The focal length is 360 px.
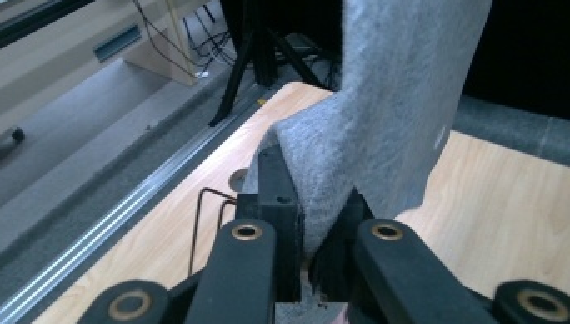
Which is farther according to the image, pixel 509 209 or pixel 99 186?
pixel 99 186

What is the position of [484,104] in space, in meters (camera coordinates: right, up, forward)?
(0.776, 0.226, 1.462)

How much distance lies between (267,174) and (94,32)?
4.694ft

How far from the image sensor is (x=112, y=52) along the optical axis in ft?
4.431

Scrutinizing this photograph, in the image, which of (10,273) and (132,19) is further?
(132,19)

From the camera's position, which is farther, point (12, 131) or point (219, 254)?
point (12, 131)

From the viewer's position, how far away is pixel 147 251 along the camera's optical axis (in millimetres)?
484

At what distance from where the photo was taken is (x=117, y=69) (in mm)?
1909

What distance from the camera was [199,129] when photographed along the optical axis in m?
1.528

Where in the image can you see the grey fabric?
[379, 119]

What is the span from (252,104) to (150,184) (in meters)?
0.578

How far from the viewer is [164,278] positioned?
0.454 m

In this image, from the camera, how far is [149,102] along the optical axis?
1.681m

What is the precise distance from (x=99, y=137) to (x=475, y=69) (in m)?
1.534

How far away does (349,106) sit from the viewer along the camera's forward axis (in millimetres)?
80

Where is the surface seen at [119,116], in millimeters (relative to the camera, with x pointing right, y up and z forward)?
(-773, 214, 1626)

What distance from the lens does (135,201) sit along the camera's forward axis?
50.67 inches

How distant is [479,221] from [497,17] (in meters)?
0.991
